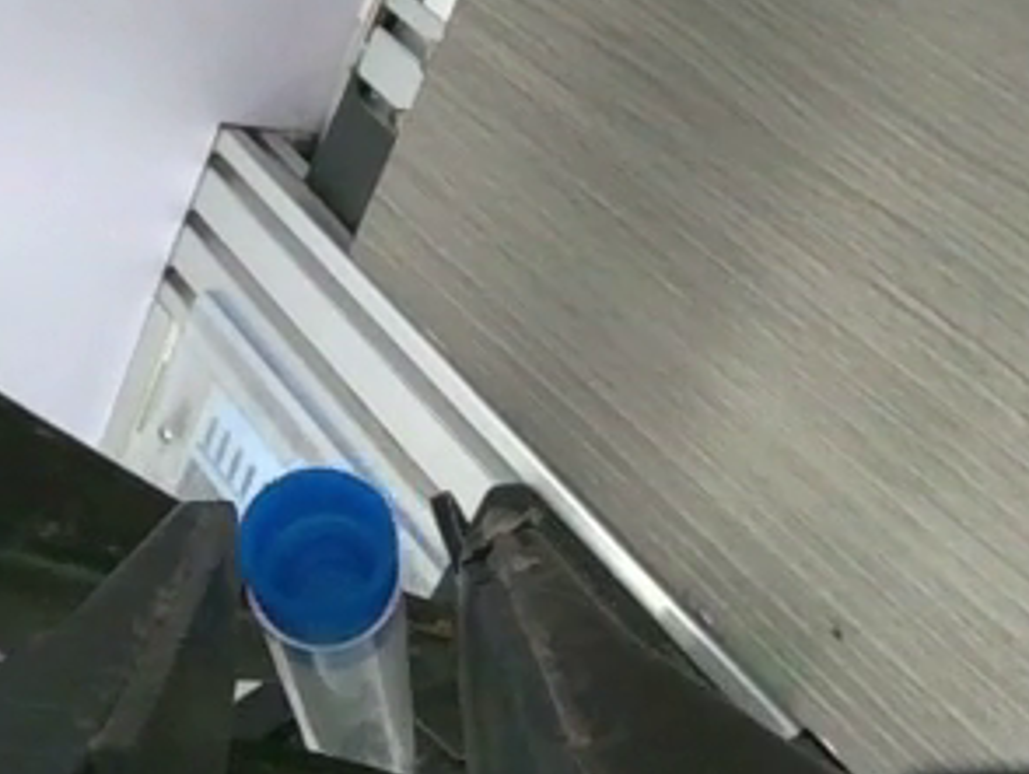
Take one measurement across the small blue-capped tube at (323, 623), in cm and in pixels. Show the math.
True span ≈ 1.2 cm
Endpoints: (263, 629), (402, 617)
Span in the image = √((402 − 263)² + (629 − 617)²) = 140 px
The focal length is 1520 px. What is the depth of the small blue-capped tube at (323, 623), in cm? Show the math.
Depth = focal length × true span / span in the image = 1520 × 1.2 / 140 = 13.0 cm
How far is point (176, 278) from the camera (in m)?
0.670
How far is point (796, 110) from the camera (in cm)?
43.1
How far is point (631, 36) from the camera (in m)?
0.475
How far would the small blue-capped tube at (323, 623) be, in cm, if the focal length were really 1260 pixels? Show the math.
Depth = focal length × true span / span in the image = 1260 × 1.2 / 140 = 10.8 cm
